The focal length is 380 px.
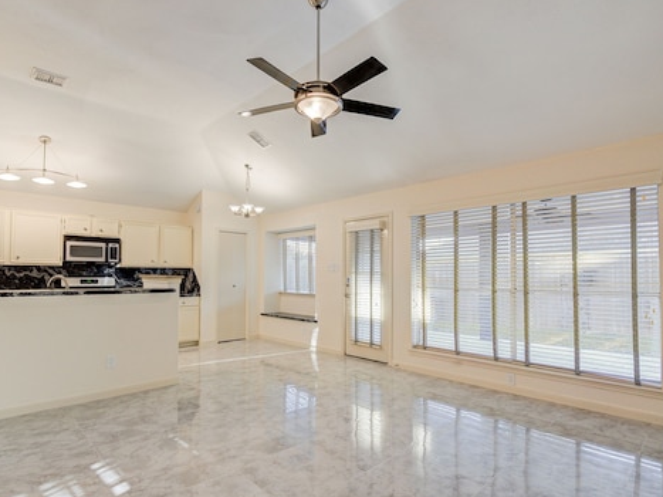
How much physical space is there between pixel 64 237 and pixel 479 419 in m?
6.52

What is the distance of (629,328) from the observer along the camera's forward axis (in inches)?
141

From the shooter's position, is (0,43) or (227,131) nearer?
(0,43)

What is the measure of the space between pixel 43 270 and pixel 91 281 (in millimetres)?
738

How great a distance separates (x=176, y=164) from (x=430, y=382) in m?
5.01

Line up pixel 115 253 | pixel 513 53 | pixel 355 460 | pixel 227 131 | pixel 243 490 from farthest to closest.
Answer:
pixel 115 253 → pixel 227 131 → pixel 513 53 → pixel 355 460 → pixel 243 490

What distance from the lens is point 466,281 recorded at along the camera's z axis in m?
4.72

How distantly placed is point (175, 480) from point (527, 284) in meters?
3.80

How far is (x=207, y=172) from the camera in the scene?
21.6 feet

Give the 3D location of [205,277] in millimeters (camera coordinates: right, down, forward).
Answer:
(-2331, 550, 7000)

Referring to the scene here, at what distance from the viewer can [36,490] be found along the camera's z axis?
2.18 metres

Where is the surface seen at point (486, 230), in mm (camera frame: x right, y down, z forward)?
(1820, -198, 4574)

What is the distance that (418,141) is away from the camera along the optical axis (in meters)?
4.39

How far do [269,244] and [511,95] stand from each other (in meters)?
5.41

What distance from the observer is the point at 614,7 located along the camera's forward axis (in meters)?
2.63

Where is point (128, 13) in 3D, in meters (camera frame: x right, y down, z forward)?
(-1.58, -1.82, 3.05)

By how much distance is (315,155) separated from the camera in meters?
5.28

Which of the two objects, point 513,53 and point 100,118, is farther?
point 100,118

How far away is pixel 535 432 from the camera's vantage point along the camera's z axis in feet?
10.3

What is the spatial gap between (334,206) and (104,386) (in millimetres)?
4113

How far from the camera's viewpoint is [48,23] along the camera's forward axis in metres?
3.17

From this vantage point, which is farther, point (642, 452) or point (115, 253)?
point (115, 253)

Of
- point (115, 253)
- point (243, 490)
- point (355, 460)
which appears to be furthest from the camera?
point (115, 253)
